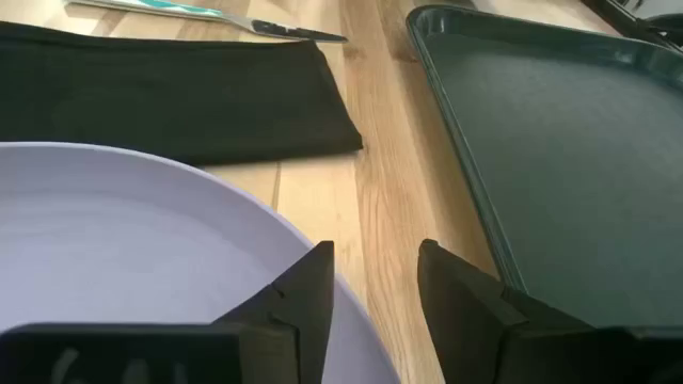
**Question:** How far to go forward till I'm level with the black napkin at [197, 102]?
**Answer:** about 12.6 centimeters

**Question:** need to line up on the black napkin at [197, 102], how much each way
**Answer:** left 10.1 centimeters; up 3.3 centimeters

